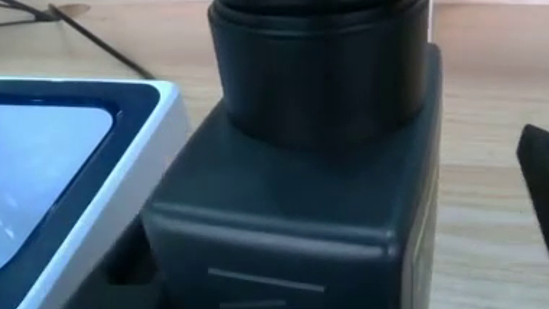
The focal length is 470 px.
<question>Compute the depth of pixel x=520, y=119 in camera coordinates. Answer in millimetres.</question>
<answer>241</answer>
<question>how far away is pixel x=411, y=2 from the camera in this shot
Answer in millimetres.</question>
<answer>63</answer>
<question>the depth at pixel x=400, y=5? Answer in millimetres.</question>
<answer>62</answer>
<question>Not the pixel distance, the real one: how far is pixel x=529, y=75 from pixel x=98, y=189? Answer in millimetres.</question>
<answer>251</answer>
<question>depth check: pixel x=354, y=91 beyond pixel x=98, y=189? True or false?</question>
<answer>False.</answer>
<question>Range to pixel x=529, y=75? Answer in millimetres.</question>
<answer>272</answer>
<question>Estimate the camera's range to pixel x=327, y=119. Answer in millimetres.</question>
<answer>66</answer>
